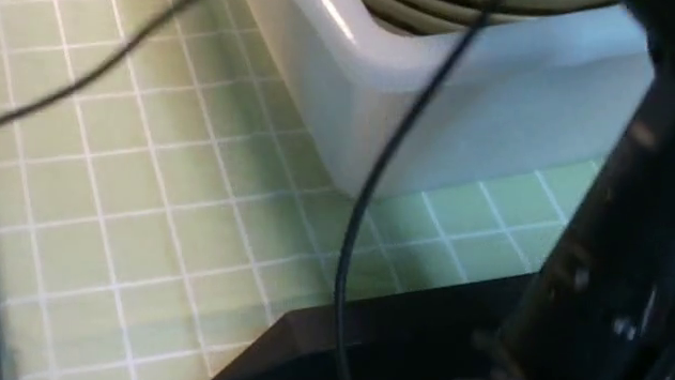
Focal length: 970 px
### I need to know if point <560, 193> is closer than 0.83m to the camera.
yep

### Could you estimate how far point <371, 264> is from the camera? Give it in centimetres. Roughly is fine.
It's 55cm away.

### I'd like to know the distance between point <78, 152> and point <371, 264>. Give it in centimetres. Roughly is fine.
Best guess: 19cm.

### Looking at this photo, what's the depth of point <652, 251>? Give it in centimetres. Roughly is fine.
Estimated at 34cm.

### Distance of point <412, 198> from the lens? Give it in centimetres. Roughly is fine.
The depth is 58cm.

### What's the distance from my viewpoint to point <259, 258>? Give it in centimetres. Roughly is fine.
Maybe 54cm.

